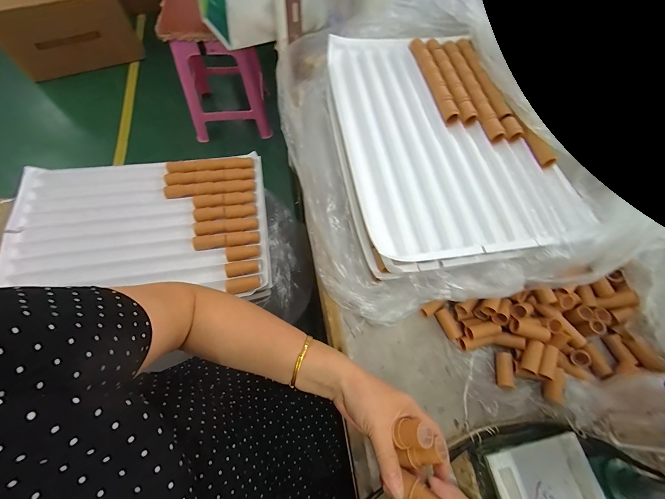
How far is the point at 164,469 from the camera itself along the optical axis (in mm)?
168

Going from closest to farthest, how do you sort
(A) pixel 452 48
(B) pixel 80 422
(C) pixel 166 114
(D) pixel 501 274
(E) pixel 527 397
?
1. (B) pixel 80 422
2. (D) pixel 501 274
3. (E) pixel 527 397
4. (A) pixel 452 48
5. (C) pixel 166 114

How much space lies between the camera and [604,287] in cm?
43.4

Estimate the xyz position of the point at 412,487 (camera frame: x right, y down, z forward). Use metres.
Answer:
(0.072, 0.214, 0.253)

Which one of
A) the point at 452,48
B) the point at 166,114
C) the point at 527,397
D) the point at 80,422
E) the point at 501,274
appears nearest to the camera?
the point at 80,422

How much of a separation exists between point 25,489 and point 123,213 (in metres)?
0.52

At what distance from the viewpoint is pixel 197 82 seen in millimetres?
1485

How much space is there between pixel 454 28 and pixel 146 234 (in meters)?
0.70

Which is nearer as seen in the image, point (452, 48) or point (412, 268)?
point (412, 268)

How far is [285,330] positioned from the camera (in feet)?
1.06

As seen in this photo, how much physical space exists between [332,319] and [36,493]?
1.021ft

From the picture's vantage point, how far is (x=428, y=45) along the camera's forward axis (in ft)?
1.73

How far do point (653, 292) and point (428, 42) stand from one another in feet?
1.79

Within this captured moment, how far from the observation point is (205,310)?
315mm

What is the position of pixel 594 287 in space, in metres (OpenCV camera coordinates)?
(0.410, 0.059, 0.442)

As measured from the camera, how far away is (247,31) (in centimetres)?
50.6

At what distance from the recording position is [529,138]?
0.44 m

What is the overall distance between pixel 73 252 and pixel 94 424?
51.2 cm

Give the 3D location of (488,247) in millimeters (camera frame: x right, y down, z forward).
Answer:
(199, -2, 361)

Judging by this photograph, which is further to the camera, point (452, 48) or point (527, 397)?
point (452, 48)

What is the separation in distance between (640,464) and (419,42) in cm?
69.5

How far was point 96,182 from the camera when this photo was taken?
0.57m

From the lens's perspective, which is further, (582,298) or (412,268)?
(582,298)
